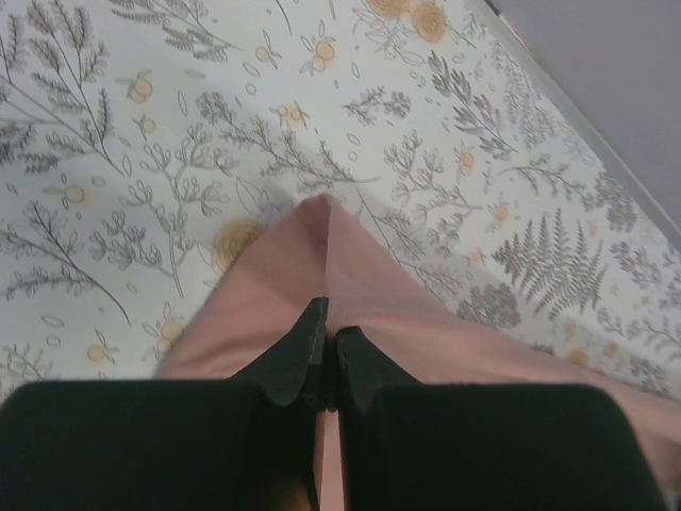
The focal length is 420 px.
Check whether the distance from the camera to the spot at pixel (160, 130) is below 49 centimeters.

Yes

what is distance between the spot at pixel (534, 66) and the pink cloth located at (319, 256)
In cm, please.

25.2 centimeters

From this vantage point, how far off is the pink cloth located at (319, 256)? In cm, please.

It's roughly 27.1 centimeters from the lens.

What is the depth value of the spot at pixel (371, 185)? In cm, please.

The spot at pixel (371, 185) sits about 29.6 centimeters away.

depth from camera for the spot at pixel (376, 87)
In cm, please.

28.8 centimeters from the camera.

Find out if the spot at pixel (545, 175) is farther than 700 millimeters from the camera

No

